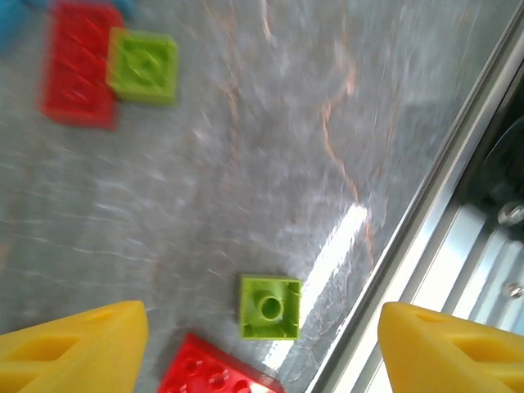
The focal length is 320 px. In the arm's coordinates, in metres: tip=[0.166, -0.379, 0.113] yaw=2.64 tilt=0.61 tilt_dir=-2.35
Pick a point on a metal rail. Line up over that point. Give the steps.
Metal rail: at (442, 221)
Going straight down, the gripper lands at: (232, 277)
Offset right in the image ≈ 0.142 m
Offset up in the image ≈ 0.033 m
Image right, in the arm's axes = (cos(yaw), sin(yaw)) = (cos(2.64), sin(2.64)) = (-0.877, 0.481)
Image up, in the arm's axes = (-sin(yaw), cos(yaw)) = (-0.481, -0.877)
Move = offset right × image right + offset up × image up = 0.142 × (-0.877, 0.481) + 0.033 × (-0.481, -0.877) = (-0.140, 0.039) m
Target = tip + move = (0.166, -0.379) + (-0.140, 0.039) = (0.026, -0.340) m
Length of the move = √((-0.140)² + 0.039²) = 0.145 m
Lined up to begin with (within 0.02 m)? 0.145 ≥ 0.02, so no
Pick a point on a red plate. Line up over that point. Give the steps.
Red plate: at (217, 375)
Going straight down, the gripper lands at: (232, 277)
Offset right in the image ≈ -0.009 m
Offset up in the image ≈ -0.047 m
Image right, in the arm's axes = (cos(yaw), sin(yaw)) = (cos(2.64), sin(2.64)) = (-0.877, 0.481)
Image up, in the arm's axes = (-sin(yaw), cos(yaw)) = (-0.481, -0.877)
Move = offset right × image right + offset up × image up = -0.009 × (-0.877, 0.481) + (-0.047) × (-0.481, -0.877) = (0.030, 0.037) m
Target = tip + move = (0.166, -0.379) + (0.030, 0.037) = (0.196, -0.342) m
Length of the move = √(0.030² + 0.037²) = 0.048 m
Lined up to begin with (within 0.02 m)? 0.048 ≥ 0.02, so no
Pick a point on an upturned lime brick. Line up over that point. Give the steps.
Upturned lime brick: at (270, 306)
Going straight down, the gripper lands at: (232, 277)
Offset right in the image ≈ 0.019 m
Offset up in the image ≈ -0.014 m
Image right, in the arm's axes = (cos(yaw), sin(yaw)) = (cos(2.64), sin(2.64)) = (-0.877, 0.481)
Image up, in the arm's axes = (-sin(yaw), cos(yaw)) = (-0.481, -0.877)
Move = offset right × image right + offset up × image up = 0.019 × (-0.877, 0.481) + (-0.014) × (-0.481, -0.877) = (-0.010, 0.021) m
Target = tip + move = (0.166, -0.379) + (-0.010, 0.021) = (0.156, -0.358) m
Length of the move = √((-0.010)² + 0.021²) = 0.023 m
Lined up to begin with (within 0.02 m)? 0.023 ≥ 0.02, so no
